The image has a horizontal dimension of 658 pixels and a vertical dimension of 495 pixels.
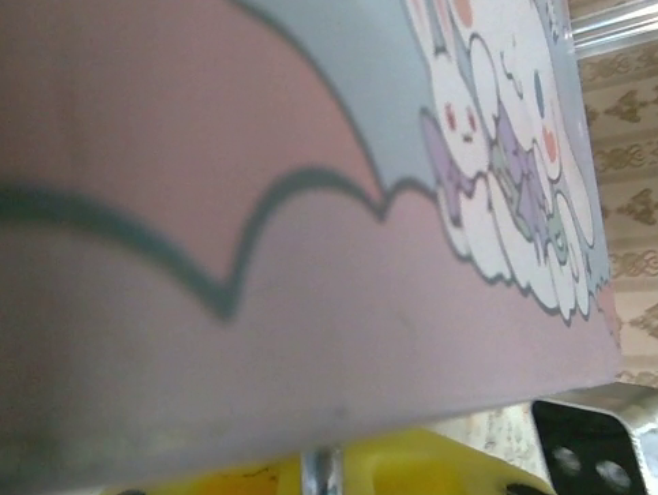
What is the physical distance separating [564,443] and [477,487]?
0.443 feet

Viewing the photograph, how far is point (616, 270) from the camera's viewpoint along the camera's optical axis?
65.2cm

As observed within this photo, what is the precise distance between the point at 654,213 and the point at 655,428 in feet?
1.93

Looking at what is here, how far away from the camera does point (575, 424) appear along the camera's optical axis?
173mm

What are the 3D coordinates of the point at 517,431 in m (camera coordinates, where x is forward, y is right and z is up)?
(0.373, 0.130, -0.127)

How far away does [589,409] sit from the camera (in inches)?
6.57

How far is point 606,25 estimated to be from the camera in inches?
28.01

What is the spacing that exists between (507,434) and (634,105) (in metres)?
0.54

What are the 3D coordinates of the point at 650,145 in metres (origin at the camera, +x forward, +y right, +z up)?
(0.671, 0.405, 0.129)

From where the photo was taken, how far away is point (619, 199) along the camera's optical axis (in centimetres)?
67.2

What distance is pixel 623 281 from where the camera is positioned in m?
0.64

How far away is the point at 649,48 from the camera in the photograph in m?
0.70

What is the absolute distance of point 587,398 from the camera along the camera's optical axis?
0.17 metres

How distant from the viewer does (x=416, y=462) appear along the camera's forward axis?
7.2cm

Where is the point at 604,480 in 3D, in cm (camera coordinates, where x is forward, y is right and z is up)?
(16.8, 8.6, -7.3)
